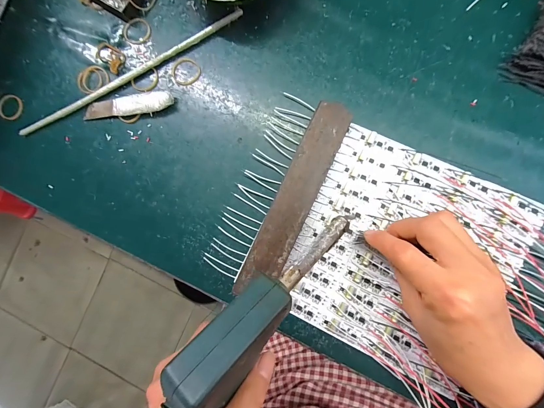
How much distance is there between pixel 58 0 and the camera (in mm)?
289

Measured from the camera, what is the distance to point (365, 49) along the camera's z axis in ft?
0.86

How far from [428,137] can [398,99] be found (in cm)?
4.8

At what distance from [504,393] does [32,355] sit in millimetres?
1628

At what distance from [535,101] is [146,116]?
1.260ft

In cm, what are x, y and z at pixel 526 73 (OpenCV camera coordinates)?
(24.0, -12.4, 24.6)

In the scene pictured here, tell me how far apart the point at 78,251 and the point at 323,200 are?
109.5cm

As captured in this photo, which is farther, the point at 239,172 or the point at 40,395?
the point at 40,395

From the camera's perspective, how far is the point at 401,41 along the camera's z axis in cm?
25.9

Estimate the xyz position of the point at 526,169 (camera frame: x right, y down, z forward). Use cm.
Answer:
(23.9, -3.2, 24.5)

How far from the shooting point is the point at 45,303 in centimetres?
112.4

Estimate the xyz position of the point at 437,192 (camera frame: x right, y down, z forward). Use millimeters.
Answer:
(157, -11, 248)

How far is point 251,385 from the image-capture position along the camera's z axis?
0.596ft

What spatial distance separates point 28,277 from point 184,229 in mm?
1260

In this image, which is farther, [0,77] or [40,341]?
[40,341]

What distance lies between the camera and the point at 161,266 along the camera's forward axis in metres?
0.27

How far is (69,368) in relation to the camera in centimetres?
111.5

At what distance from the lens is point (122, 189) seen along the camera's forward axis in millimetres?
280

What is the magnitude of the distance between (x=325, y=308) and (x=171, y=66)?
296 mm

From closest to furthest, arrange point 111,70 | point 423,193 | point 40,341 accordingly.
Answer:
point 423,193 < point 111,70 < point 40,341

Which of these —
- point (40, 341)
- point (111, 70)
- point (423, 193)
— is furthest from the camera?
point (40, 341)

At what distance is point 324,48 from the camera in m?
0.27

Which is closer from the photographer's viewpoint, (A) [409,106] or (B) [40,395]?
(A) [409,106]
